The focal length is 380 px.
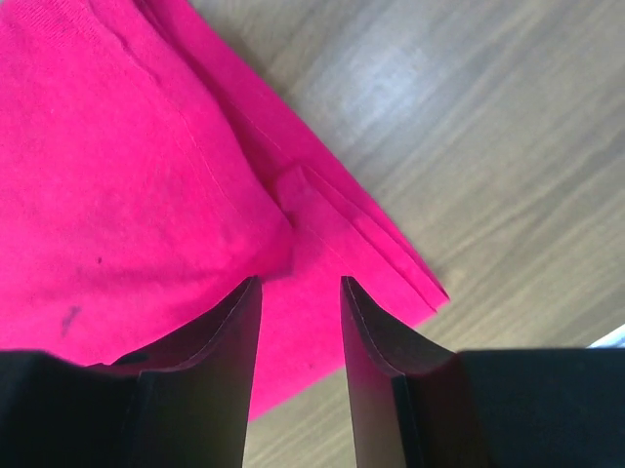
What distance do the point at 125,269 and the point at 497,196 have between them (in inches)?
6.81

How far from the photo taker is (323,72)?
0.142m

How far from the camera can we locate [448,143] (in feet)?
0.527

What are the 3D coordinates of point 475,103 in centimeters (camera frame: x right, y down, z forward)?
(6.4, -5.3, 15.3)

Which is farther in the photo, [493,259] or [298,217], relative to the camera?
[493,259]

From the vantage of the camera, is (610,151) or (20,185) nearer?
(20,185)

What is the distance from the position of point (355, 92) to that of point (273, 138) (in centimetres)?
3.6

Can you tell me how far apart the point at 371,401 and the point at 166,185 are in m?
0.122

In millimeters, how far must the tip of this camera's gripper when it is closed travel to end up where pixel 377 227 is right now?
49

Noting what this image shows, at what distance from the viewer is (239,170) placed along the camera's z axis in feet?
0.506

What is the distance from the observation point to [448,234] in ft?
0.602

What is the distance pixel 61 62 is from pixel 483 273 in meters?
0.204

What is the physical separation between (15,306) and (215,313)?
0.132 m

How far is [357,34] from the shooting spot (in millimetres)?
137

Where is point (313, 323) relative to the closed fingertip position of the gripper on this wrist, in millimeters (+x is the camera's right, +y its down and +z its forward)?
(5, 26, 50)

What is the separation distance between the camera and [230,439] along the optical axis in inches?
3.81

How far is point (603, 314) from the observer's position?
224 millimetres

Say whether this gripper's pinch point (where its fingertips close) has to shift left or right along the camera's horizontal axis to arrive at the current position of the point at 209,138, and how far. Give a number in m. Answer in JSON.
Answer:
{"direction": "left", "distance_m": 0.035}

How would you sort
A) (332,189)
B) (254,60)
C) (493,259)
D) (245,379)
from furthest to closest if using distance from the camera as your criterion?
(493,259)
(332,189)
(254,60)
(245,379)

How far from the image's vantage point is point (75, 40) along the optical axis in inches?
5.01

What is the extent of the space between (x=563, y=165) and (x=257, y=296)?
0.483 feet

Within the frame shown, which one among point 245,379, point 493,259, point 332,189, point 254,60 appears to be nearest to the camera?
point 245,379

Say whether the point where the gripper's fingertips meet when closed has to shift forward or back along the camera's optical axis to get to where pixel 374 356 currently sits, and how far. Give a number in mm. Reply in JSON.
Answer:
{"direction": "back", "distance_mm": 74}

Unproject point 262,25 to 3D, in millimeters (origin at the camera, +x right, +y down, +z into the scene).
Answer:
(-18, -73, 132)

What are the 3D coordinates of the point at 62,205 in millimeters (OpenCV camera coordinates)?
(-103, -13, 155)

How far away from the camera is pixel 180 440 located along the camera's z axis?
0.064 meters

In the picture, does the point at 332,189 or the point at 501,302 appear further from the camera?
the point at 501,302
